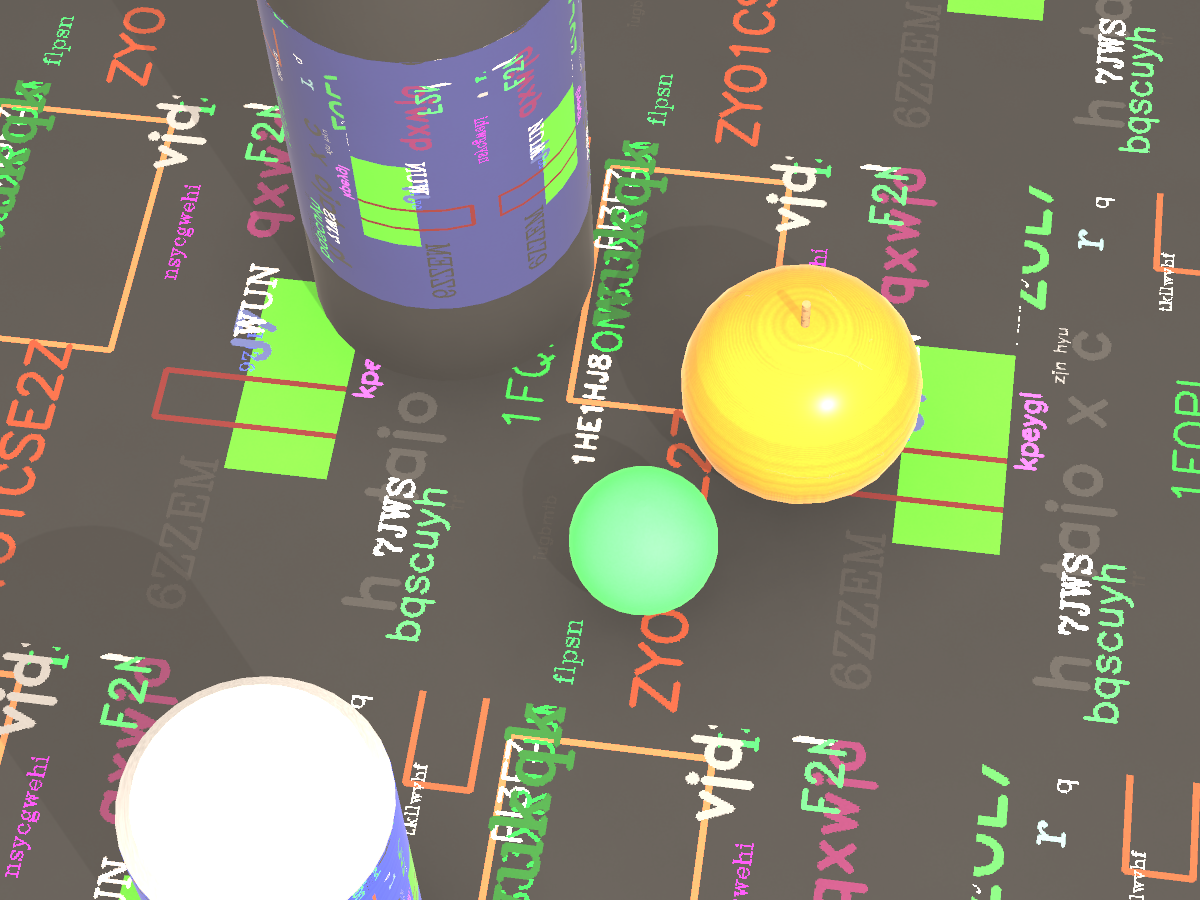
how far away is point x=862, y=539 from the ball seen at x=643, y=540
A. 7.9 centimeters
B. 4.0 centimeters
Answer: A. 7.9 centimeters
how far away is point x=421, y=75 from point x=504, y=242
A. 8.5 centimeters
B. 6.0 centimeters
Answer: A. 8.5 centimeters
how far away is point x=390, y=219 from point x=334, y=899
A. 10.4 centimeters
B. 21.8 centimeters
C. 5.0 centimeters
D. 45.8 centimeters
Answer: B. 21.8 centimeters
how far away is point x=655, y=305 from point x=130, y=699
A. 36.0 centimeters
B. 20.2 centimeters
Answer: B. 20.2 centimeters
